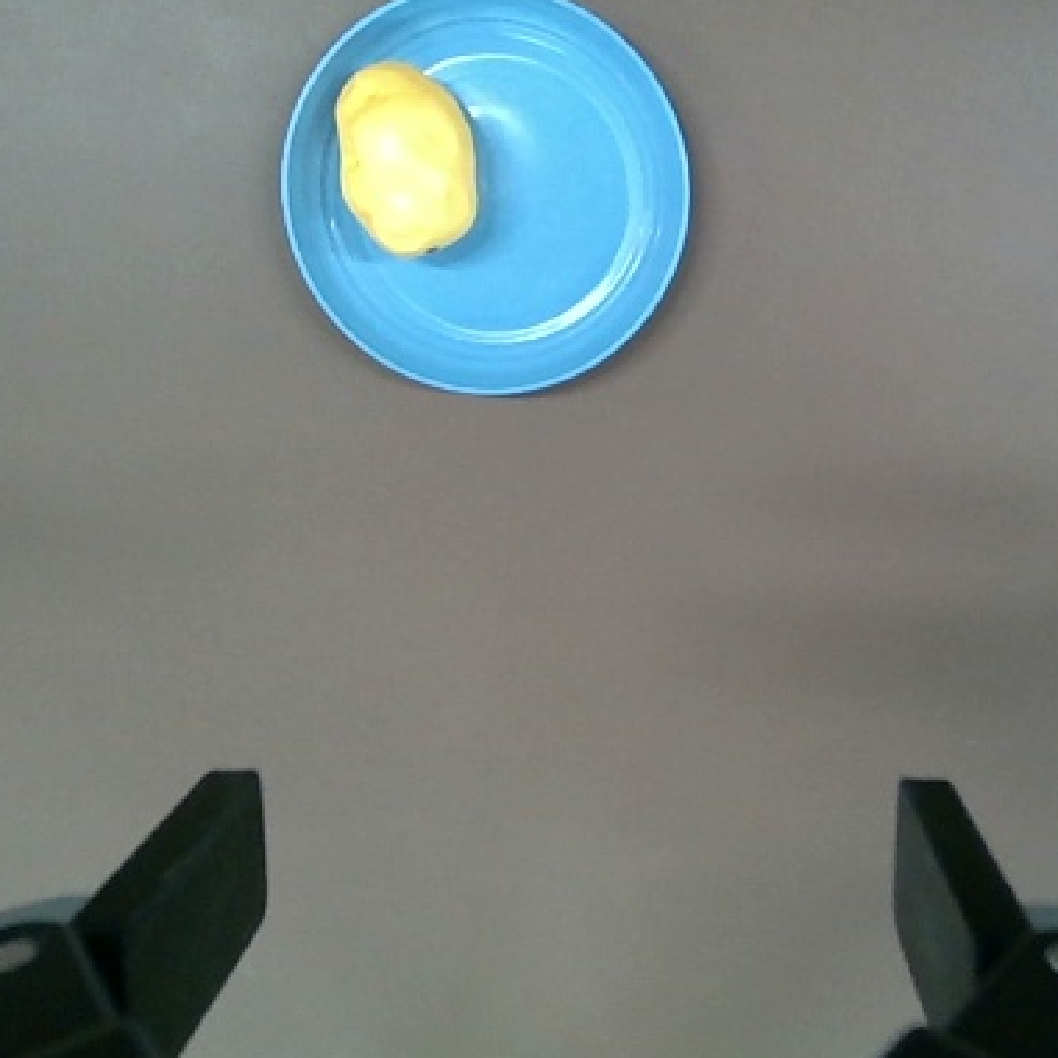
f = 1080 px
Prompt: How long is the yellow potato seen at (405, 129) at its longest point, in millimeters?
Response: Somewhere around 91 mm.

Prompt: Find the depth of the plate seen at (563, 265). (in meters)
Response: Close to 0.553 m.

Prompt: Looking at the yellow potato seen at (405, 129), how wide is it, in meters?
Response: Somewhere near 0.062 m.

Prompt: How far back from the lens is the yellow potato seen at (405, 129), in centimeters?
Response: About 49.5 cm from the camera.

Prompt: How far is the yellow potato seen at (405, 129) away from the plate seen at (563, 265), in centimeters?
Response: The distance is about 10.5 cm.

